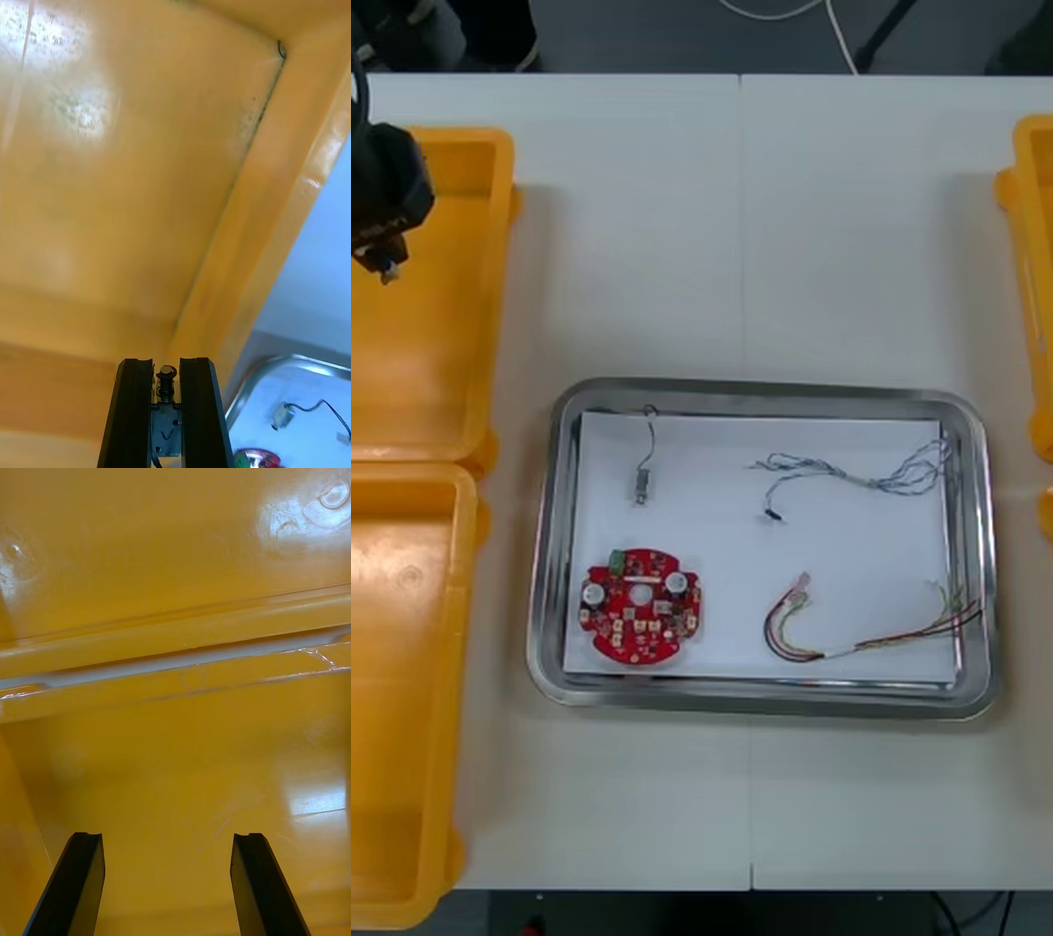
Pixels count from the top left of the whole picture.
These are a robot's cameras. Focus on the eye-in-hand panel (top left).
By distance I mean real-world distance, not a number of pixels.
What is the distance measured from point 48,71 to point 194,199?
122 mm

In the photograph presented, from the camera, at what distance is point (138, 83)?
0.184 metres

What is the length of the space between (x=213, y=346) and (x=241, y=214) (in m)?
0.084

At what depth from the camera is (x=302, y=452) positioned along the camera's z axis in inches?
12.72

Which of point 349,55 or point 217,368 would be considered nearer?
point 349,55

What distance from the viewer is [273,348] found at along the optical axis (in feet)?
0.896

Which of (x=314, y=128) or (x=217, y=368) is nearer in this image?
(x=314, y=128)

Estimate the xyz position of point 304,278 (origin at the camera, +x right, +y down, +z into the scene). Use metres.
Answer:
(0.107, 0.037, 0.252)

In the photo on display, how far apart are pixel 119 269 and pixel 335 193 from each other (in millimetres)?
174

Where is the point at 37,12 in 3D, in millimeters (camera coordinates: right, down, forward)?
(-78, -126, 165)

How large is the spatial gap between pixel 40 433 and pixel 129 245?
131 millimetres

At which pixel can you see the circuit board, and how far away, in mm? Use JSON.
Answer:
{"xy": [258, 461], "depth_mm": 313}

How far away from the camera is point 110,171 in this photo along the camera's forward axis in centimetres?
20.0

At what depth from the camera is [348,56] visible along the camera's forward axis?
0.139 m

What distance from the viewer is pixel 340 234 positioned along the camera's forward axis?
243 millimetres

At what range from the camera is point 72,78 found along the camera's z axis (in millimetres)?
178

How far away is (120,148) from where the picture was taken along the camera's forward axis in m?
0.196

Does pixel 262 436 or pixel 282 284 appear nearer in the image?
pixel 282 284
